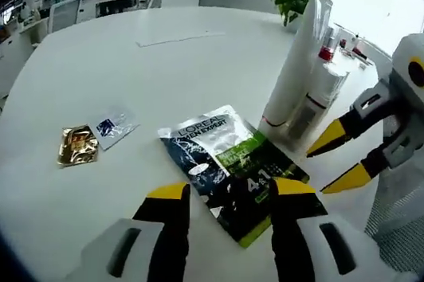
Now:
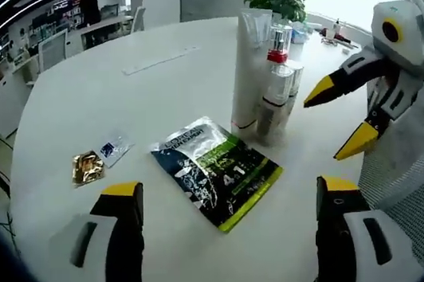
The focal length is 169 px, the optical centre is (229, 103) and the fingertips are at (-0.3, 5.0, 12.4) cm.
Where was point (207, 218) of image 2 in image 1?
[224, 229]
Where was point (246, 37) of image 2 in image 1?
[312, 24]
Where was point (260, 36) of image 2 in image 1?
[322, 27]
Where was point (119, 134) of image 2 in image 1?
[122, 111]
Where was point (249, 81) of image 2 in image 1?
[296, 75]
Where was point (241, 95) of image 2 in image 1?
[283, 89]
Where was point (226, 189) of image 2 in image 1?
[249, 195]
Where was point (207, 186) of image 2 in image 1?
[227, 190]
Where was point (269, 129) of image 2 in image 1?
[304, 131]
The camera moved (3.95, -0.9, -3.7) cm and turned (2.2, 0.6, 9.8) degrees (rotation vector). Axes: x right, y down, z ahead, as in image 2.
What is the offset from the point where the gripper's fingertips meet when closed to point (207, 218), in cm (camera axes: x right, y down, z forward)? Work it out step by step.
In image 1: (224, 229)
Lens distortion: too large to triangulate
Estimated depth ≈ 15.6 cm
Right of the camera ≈ -2.4 cm
Down from the camera ≈ 13.0 cm
From the fingertips = (right, down, depth) - fingertips = (-2.4, 13.0, 15.6) - (-0.3, 5.0, 12.4) = (-2.1, 8.0, 3.2) cm
Between the fingers? no
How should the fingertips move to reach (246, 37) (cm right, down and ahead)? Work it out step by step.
In image 1: (312, 24)
Lens distortion: too large to triangulate
Estimated depth ≈ 16.1 cm
Right of the camera ≈ 1.7 cm
Down from the camera ≈ -6.7 cm
From the fingertips = (right, down, depth) - fingertips = (1.7, -6.7, 16.1) - (-0.3, 5.0, 12.4) = (2.0, -11.7, 3.7) cm
Between the fingers? no
